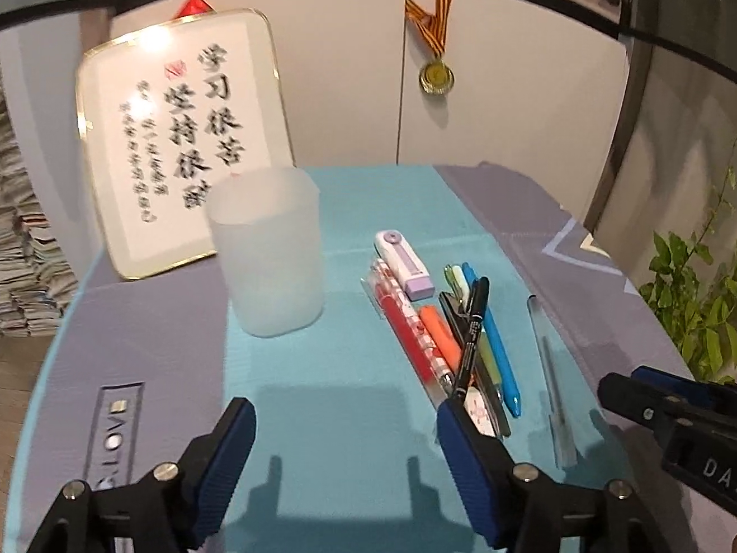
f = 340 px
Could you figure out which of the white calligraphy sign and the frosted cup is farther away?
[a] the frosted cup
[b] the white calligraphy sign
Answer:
[b] the white calligraphy sign
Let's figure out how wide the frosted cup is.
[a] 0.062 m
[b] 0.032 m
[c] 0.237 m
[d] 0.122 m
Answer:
[a] 0.062 m
